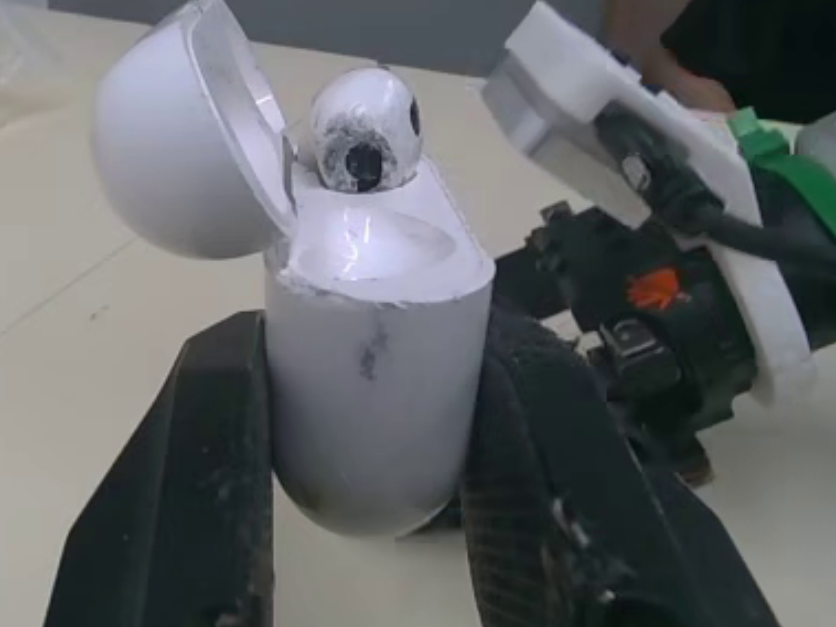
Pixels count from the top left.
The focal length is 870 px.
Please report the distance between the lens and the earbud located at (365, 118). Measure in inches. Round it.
About 3 in from the camera.
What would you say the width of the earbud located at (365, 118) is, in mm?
I'd say 11 mm.
